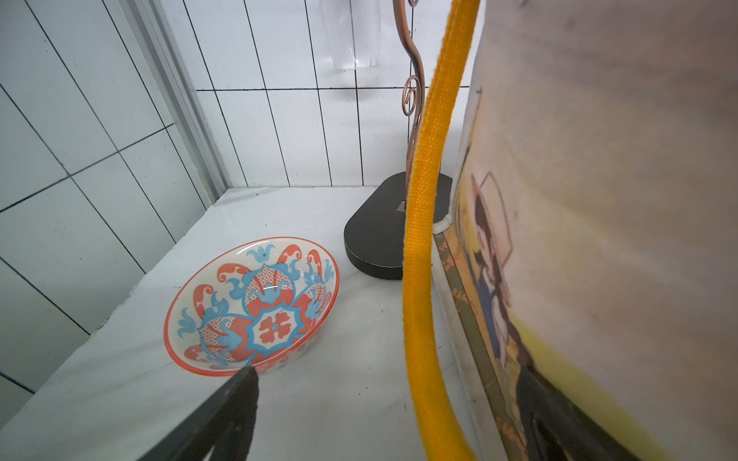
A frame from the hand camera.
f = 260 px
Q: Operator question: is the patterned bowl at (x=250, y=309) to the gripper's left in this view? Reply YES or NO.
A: YES
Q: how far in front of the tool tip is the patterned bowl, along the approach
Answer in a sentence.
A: The along-axis distance from the fingertips to the patterned bowl works out to 108 millimetres.
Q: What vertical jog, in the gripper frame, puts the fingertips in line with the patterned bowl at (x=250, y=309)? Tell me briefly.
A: Shift 68 millimetres down.
